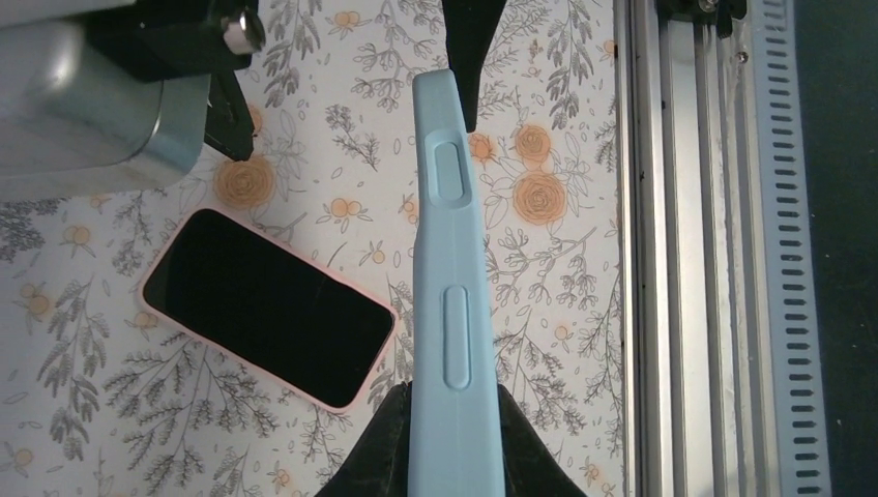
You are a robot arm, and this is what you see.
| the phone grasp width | 0.071 metres |
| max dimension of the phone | 0.148 metres |
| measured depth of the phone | 0.276 metres |
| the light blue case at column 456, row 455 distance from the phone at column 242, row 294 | 0.249 metres |
